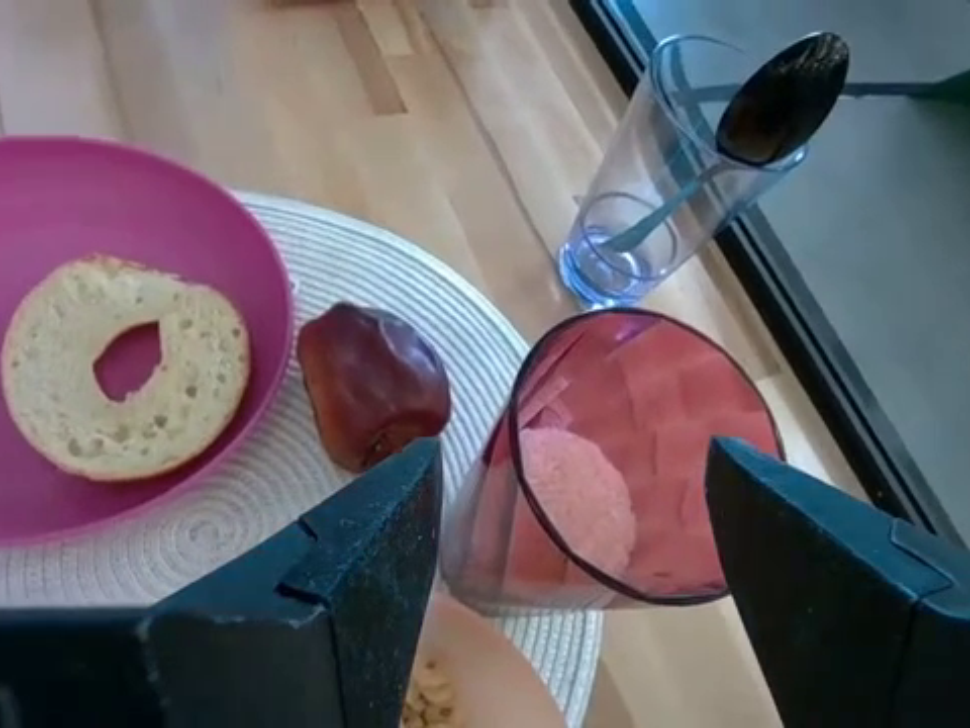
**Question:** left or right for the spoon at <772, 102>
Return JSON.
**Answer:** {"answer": "right"}

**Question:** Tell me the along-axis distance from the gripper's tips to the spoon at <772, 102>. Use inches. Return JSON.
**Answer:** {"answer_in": 8.2}

